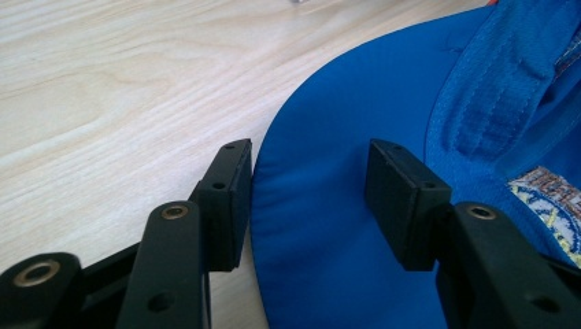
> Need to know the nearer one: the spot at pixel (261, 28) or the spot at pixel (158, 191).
spot at pixel (158, 191)
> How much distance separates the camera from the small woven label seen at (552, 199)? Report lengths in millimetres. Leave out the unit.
107
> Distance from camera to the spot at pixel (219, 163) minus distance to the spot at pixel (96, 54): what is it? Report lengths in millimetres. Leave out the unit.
-51
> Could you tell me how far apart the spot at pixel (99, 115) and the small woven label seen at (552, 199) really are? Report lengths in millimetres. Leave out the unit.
183
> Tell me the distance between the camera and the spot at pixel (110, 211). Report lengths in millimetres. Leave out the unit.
113
